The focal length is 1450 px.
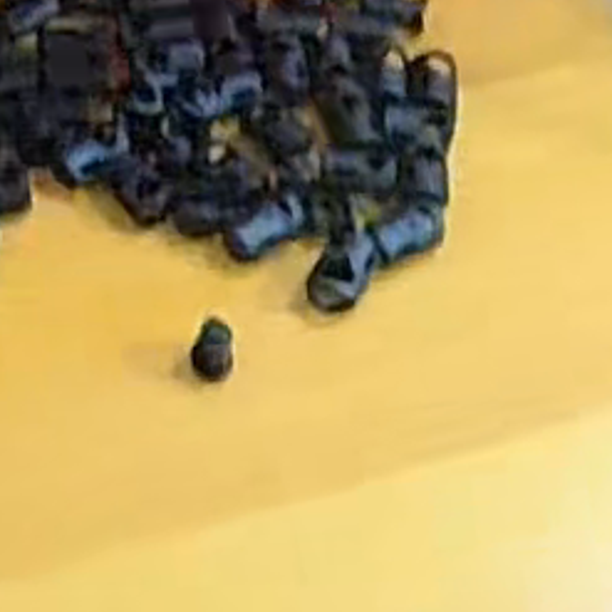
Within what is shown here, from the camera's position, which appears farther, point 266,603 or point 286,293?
point 286,293

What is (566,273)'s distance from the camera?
0.380 m

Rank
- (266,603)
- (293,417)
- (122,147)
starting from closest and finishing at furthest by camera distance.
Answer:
1. (266,603)
2. (293,417)
3. (122,147)

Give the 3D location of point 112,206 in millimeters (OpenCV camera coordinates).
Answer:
(-49, -25, 368)

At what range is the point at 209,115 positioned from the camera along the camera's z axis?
0.386 m

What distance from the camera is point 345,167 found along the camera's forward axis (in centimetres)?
38.0

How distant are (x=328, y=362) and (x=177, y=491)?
0.054 meters

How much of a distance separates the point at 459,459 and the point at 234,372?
0.188 feet

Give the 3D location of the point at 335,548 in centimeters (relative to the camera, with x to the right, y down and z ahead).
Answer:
(0.7, 5.4, 32.2)

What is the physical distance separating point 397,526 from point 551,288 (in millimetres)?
83

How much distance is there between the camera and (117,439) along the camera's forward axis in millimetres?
330

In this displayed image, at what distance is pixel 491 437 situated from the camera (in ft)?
1.139

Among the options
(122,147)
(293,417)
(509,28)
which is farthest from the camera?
(509,28)

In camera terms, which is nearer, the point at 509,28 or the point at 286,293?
the point at 286,293

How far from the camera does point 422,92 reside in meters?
0.398

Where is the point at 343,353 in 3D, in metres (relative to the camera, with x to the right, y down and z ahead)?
(0.009, 0.012, 0.355)

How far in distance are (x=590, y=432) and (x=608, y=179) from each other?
3.19 inches

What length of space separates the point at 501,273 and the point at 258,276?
6.3 centimetres

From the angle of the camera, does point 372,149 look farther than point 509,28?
No

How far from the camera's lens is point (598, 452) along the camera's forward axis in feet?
1.141

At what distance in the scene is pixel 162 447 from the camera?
33.1cm

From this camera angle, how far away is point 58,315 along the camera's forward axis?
0.349m

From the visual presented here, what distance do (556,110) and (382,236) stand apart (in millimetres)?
76
